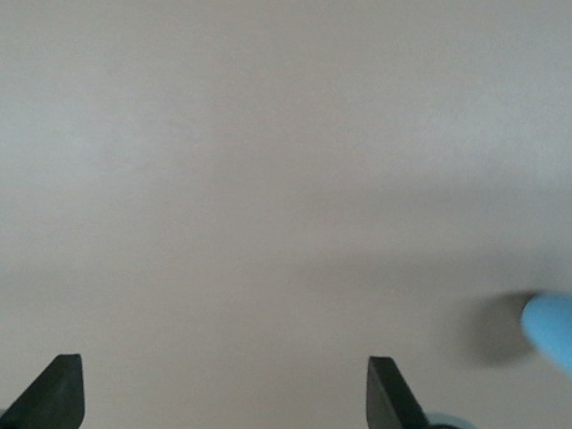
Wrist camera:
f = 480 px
**Tell me how far into the scene point x=356, y=71 sits, measured from the camera. I need it in meters. No need to be exact.**
0.48 meters

**How far is point x=496, y=417 from where the picture was taken in meters? No need to be exact.**
0.54 meters

**what is distance of point x=541, y=10 to the camera
I need it in meters. No need to be exact.**
0.49 meters

**From this vantage point, how far off is point x=117, y=91 in meters? No need to be exact.**
0.47 meters

**Need depth of point x=277, y=42 from the camera. I need it in meters. No need to be exact.**
0.48 meters

**Does point x=520, y=62 fall at a range of less than 0.93 meters from the camera? Write 1 for yes and 0 for no.**
1

